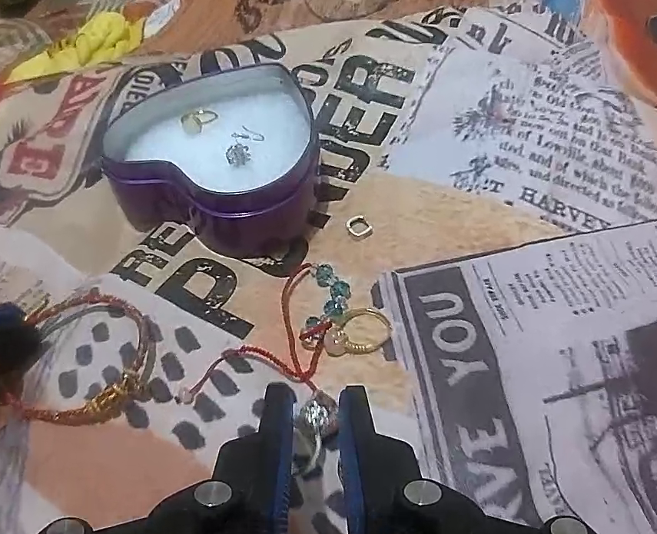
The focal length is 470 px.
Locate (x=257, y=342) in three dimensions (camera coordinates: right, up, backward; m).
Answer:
(-0.026, -0.027, -0.168)

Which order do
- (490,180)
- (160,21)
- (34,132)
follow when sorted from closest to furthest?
(490,180)
(34,132)
(160,21)

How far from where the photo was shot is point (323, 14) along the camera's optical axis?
47.1 cm

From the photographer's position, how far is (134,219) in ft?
0.694

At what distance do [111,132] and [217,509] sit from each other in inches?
7.31

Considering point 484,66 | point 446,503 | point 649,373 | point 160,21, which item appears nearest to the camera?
point 446,503

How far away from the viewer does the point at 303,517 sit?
0.126m

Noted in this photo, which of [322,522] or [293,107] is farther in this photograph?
[293,107]

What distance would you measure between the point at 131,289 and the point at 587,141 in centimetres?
23.6

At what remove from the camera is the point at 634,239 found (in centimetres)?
19.2

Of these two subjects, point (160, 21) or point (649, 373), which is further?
point (160, 21)

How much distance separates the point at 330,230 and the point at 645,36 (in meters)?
0.514

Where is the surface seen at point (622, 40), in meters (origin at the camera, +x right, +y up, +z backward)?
(0.335, 0.259, -0.419)

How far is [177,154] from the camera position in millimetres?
203

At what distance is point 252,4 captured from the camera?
49.0 cm

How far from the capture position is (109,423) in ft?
0.457

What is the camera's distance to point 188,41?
0.505m

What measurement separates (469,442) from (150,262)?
14.1 cm

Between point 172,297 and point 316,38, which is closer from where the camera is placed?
point 172,297

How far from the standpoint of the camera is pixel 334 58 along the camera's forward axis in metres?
0.267

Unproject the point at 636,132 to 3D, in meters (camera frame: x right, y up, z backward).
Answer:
(0.180, 0.079, -0.226)

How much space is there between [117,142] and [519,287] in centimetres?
18.8

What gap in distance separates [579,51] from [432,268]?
10.86 inches
